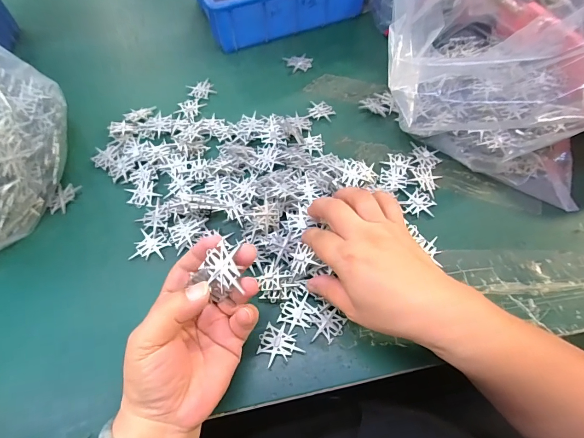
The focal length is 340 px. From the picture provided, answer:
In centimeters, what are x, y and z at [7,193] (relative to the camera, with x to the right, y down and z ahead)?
(-26.4, -2.3, 31.6)

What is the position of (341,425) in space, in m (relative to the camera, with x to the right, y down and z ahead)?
(0.048, 0.200, 0.330)

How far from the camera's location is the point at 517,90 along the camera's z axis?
1.169 ft

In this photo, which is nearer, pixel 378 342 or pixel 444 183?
pixel 378 342

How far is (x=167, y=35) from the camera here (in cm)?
52.0

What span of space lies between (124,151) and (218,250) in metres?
0.23

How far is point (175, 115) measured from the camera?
424mm

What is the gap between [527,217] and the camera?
34.8 cm

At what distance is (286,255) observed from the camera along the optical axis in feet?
1.06

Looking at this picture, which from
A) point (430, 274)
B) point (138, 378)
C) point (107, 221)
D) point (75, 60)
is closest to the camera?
point (138, 378)

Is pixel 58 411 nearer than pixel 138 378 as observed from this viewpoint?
No

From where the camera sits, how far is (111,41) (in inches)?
20.43

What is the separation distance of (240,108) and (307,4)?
17.9 centimetres

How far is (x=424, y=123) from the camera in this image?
38.1 centimetres

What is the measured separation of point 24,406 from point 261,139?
0.33 metres

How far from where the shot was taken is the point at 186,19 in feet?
1.77

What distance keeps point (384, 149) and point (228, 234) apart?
20.2 cm

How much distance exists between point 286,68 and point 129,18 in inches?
11.91

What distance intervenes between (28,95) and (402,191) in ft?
1.31

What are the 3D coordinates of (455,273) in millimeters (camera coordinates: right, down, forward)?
(155, 52, 322)

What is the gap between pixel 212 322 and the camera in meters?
0.26

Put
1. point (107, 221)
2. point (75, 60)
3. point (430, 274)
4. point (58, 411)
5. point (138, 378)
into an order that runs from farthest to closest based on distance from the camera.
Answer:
point (75, 60) > point (107, 221) > point (58, 411) > point (430, 274) > point (138, 378)

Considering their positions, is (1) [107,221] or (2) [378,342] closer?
(2) [378,342]
